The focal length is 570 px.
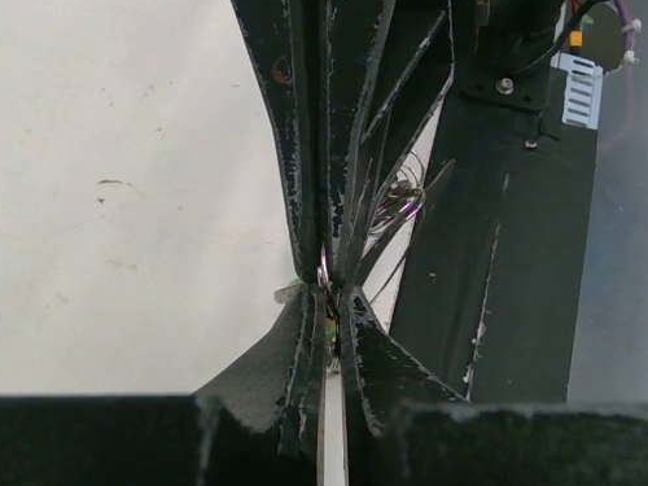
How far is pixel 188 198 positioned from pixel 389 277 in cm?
16.2

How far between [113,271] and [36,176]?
0.102 m

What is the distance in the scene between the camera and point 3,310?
0.399 metres

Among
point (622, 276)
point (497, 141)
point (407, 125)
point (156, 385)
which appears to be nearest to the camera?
point (407, 125)

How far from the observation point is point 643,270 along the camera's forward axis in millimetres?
417

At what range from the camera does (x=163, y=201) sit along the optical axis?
428 millimetres

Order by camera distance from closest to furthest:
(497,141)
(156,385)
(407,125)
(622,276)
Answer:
(407,125) < (156,385) < (622,276) < (497,141)

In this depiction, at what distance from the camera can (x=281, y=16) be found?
0.400 feet

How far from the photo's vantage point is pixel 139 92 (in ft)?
1.507

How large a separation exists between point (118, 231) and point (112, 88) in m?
0.126

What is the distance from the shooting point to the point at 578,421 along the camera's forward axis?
33 mm

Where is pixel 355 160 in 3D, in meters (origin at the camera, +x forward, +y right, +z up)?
(0.137, 0.008, 0.020)

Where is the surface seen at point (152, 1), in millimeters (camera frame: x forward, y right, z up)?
(491, -151, 212)

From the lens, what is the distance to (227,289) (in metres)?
0.406

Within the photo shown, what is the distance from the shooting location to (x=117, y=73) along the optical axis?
466mm

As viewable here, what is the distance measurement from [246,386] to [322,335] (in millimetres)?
27

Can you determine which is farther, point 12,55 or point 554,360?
point 12,55

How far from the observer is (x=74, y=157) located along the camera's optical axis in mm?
439

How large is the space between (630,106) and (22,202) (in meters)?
0.497

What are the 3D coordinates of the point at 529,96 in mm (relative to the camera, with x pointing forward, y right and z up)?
(460, 171, 122)

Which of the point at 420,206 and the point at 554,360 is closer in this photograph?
the point at 554,360

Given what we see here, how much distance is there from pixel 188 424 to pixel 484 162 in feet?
1.439

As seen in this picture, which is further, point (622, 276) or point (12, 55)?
point (12, 55)
